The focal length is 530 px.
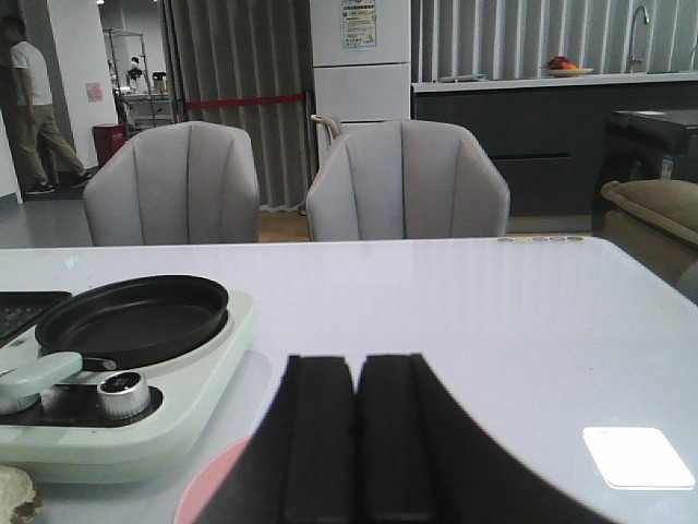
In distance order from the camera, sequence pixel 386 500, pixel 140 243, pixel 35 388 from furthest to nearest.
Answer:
1. pixel 140 243
2. pixel 35 388
3. pixel 386 500

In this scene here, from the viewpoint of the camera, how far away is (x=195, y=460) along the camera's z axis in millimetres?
400

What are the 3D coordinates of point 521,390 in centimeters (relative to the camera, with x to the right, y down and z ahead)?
(14.6, 12.1, 46.6)

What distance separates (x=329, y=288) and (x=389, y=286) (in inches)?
3.20

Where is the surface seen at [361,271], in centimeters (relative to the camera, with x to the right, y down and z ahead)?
(1.2, 3.1, 78.1)

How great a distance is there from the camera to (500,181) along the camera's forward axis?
110.8cm

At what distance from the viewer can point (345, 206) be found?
3.930ft

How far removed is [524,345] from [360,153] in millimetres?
765

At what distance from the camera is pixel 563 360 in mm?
510

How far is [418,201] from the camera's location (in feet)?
4.013

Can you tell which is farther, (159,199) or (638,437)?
(159,199)

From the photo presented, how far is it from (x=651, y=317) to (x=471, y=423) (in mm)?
589

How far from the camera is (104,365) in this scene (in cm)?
41.7

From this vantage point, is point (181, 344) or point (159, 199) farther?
point (159, 199)

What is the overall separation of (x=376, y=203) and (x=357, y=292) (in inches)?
21.55

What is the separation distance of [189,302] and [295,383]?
0.493 metres

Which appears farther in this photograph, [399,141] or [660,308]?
[399,141]

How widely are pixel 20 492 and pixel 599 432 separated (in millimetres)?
409

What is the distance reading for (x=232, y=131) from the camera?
1311 mm

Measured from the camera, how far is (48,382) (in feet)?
1.150

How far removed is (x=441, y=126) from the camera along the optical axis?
3.985ft

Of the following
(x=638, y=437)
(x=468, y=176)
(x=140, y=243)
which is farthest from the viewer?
(x=140, y=243)

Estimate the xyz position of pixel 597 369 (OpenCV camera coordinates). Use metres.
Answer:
(0.223, 0.109, 0.491)
